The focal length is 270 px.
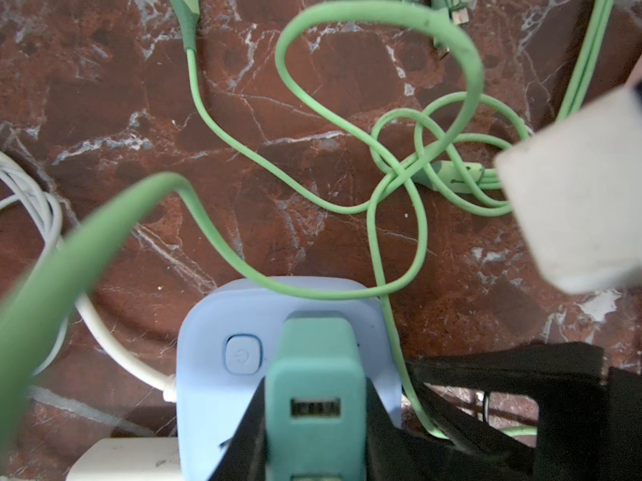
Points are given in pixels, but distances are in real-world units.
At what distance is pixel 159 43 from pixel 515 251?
219 millimetres

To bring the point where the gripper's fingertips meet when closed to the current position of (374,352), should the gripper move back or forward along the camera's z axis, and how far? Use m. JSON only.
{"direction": "forward", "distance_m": 0.019}

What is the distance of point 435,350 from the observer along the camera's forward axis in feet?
0.486

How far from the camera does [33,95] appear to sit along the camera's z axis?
146 mm

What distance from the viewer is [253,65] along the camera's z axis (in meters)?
0.145

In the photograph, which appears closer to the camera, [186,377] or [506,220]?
[186,377]

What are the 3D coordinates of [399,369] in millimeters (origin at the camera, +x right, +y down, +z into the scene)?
(35, 53, 120)

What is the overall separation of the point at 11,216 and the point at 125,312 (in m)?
0.081

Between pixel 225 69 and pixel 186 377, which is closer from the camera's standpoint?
pixel 186 377

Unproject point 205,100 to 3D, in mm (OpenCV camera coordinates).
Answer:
(-63, -71, 145)

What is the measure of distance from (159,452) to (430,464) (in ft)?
0.431

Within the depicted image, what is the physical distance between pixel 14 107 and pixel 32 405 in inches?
6.13

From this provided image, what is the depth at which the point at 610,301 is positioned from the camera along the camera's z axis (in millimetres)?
146

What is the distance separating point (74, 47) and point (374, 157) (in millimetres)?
172

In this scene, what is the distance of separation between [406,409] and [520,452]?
0.051 meters

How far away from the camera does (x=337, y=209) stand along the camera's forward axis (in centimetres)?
14.5

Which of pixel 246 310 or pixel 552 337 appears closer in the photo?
pixel 246 310

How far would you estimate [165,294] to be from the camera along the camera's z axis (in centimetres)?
14.9

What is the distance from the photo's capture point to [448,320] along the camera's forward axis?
14.8cm

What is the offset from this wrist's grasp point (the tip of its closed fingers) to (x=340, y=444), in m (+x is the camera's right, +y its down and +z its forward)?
(0.006, -0.002, -0.026)

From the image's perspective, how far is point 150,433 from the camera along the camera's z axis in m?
0.151

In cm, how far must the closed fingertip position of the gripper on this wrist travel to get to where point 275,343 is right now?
2.7

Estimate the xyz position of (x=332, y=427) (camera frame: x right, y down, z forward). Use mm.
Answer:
(3, 44, 68)

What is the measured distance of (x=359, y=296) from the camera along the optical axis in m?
0.112

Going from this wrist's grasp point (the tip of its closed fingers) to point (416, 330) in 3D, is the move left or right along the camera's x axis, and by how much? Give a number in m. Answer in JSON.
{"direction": "right", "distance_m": 0.053}
